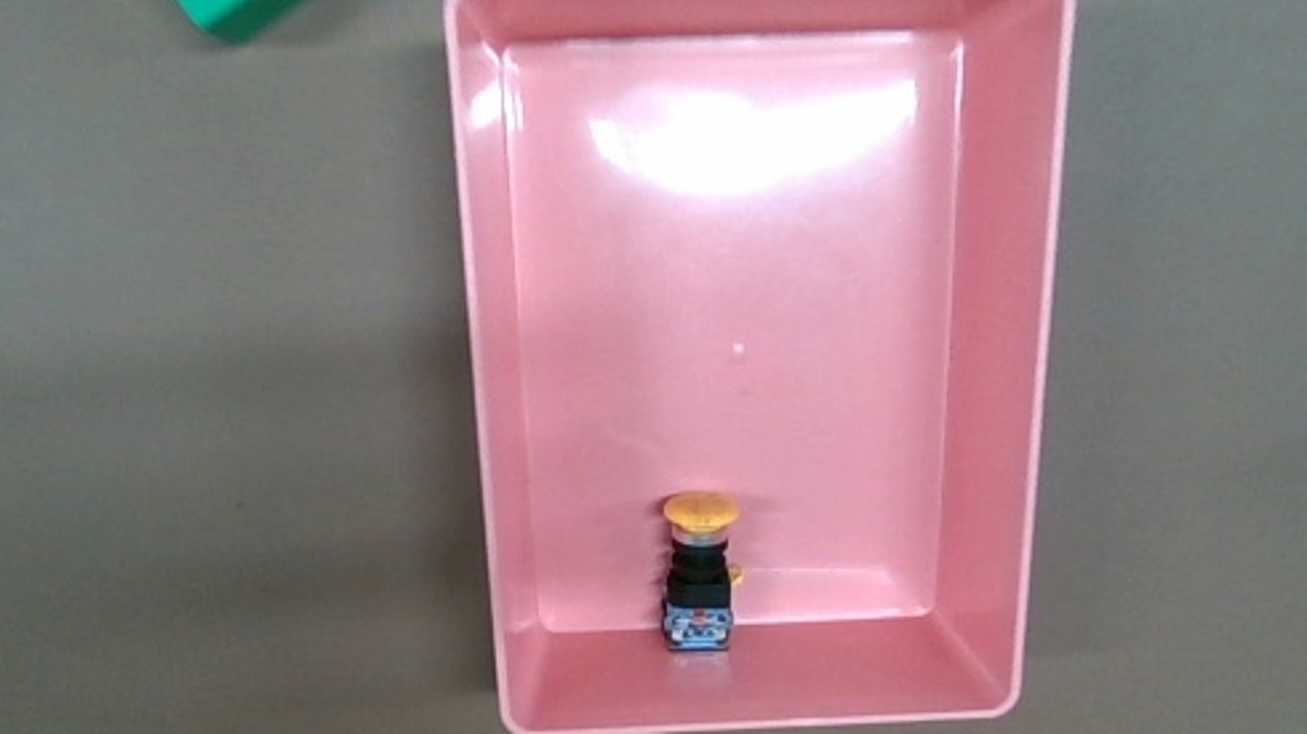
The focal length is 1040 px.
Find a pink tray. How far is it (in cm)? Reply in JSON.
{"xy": [761, 190], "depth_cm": 50.0}
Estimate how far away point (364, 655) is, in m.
0.569
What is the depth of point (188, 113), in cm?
48.4
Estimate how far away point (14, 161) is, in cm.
48.7
